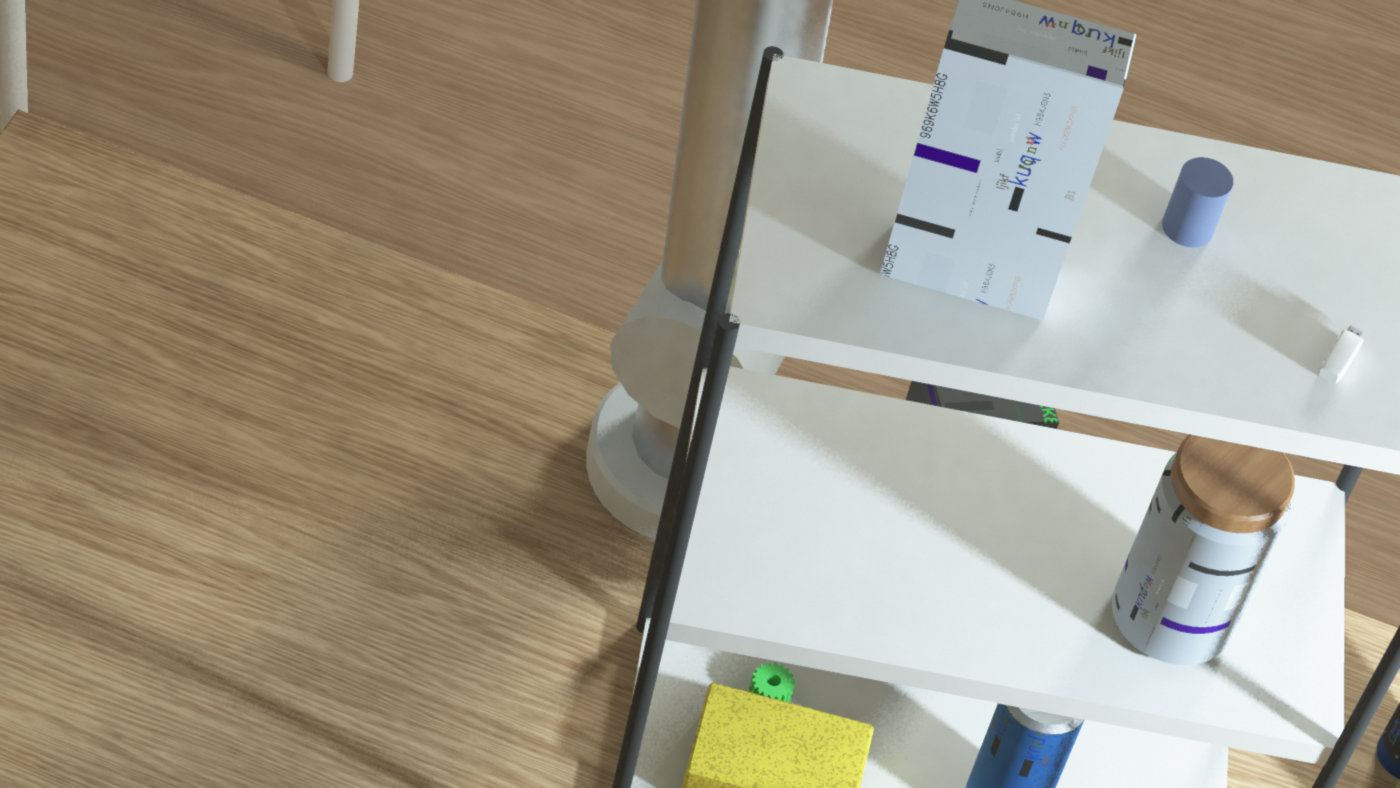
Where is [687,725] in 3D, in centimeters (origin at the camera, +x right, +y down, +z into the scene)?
(-0.8, 21.3, 211.0)

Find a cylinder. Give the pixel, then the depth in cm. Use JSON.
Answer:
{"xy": [1197, 202], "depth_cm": 168.4}

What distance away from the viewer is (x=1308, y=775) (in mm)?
2176

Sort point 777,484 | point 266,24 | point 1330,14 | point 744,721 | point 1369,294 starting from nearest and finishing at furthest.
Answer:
point 1369,294 < point 777,484 < point 744,721 < point 266,24 < point 1330,14

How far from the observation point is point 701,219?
6.612 feet

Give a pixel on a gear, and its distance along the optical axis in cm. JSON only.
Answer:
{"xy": [773, 682], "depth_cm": 212.6}

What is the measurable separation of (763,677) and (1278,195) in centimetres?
54.2

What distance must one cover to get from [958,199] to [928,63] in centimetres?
216.4

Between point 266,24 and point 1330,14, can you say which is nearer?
point 266,24

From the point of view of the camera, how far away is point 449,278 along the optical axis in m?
2.338

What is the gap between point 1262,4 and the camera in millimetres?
3894

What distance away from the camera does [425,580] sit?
2.173 m

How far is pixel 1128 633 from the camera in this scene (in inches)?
73.33

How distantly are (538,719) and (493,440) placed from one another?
0.227 metres

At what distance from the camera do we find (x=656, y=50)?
3.705m

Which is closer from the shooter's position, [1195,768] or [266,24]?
[1195,768]

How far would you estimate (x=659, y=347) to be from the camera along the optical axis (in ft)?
6.856

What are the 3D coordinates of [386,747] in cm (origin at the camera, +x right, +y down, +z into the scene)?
(-20.0, 22.5, 208.8)

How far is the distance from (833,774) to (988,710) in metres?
0.143
